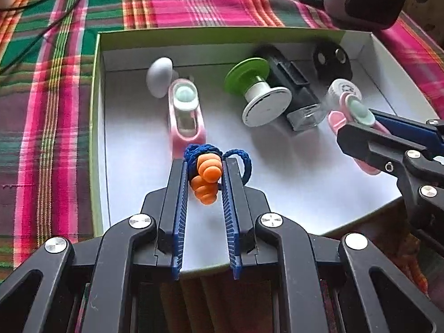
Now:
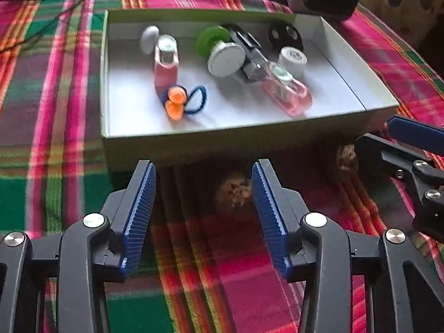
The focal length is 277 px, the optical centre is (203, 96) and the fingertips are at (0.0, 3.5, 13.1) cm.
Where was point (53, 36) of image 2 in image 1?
[34, 65]
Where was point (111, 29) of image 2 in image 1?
[107, 60]
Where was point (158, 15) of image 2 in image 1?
[170, 37]
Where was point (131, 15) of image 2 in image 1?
[134, 37]
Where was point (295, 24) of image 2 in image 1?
[342, 43]
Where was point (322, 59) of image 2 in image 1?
[371, 86]
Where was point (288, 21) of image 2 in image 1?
[335, 39]
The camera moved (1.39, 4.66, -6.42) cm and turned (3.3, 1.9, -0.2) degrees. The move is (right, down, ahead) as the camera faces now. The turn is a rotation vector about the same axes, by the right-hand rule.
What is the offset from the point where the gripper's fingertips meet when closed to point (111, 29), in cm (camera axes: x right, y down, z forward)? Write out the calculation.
Match in image 1: (107, 60)
Lens distortion: small
Without the rotation = (107, 60) rotated by (-3.3, -1.9, 0.2) degrees = (97, 75)
Disparity in y = 75 - 29 = 46 px
Pixels from centre = 75 - 96 = -21 px
Depth = (focal length * move down - pixels from centre * move ahead) / disparity = (277 * 4.66 - (-21) * (-6.42)) / 46 = (1290.82 - 134.82) / 46 = 1156 / 46 = 25.1 cm
Right of the camera ≈ -8.9 cm
Down from the camera ≈ -6.5 cm
Offset = (right, down, depth) - fingertips = (-8.9, -6.5, 25.1) - (0.0, 3.5, 13.1) = (-8.9, -10.0, 12.0) cm
Is that point where the fingertips would close? no
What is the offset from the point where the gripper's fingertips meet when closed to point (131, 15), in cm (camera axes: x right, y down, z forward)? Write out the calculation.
Match in image 1: (134, 37)
Lens distortion: too large to triangulate
Estimated depth ≈ 24.2 cm
Right of the camera ≈ -6.6 cm
Down from the camera ≈ -7.5 cm
Offset = (right, down, depth) - fingertips = (-6.6, -7.5, 24.2) - (0.0, 3.5, 13.1) = (-6.6, -11.0, 11.1) cm
Is that point where the fingertips would close? no
